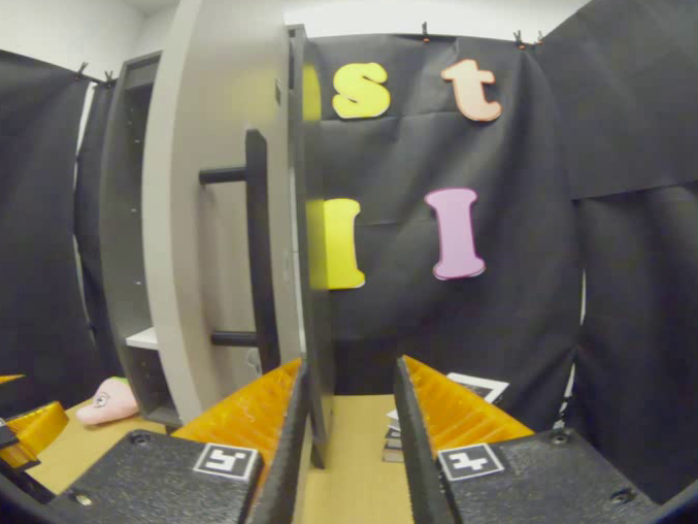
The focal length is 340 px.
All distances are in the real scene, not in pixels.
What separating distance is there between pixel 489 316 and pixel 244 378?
88.3 cm

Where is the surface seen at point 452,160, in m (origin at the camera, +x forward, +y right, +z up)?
(0.902, 0.308, 0.337)

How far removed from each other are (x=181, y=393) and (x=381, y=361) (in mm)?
913

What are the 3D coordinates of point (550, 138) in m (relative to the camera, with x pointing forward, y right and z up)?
(0.819, 0.627, 0.418)

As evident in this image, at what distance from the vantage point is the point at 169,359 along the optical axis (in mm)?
119

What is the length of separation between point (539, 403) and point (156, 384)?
117.9cm

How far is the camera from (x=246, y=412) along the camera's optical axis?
0.329 feet

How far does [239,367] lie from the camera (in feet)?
0.631

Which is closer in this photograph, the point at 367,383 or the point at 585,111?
the point at 585,111

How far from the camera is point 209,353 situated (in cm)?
14.6

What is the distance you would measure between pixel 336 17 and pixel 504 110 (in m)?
0.728

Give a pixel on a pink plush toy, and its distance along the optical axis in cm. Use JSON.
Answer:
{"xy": [108, 400], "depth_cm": 57.8}

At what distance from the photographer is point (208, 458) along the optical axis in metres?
0.063

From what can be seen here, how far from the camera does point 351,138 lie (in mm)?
931

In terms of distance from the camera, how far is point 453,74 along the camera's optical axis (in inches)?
33.97

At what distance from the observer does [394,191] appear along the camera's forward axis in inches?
36.75

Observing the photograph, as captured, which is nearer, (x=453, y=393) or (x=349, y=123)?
(x=453, y=393)

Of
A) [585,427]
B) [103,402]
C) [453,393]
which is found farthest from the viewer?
[585,427]
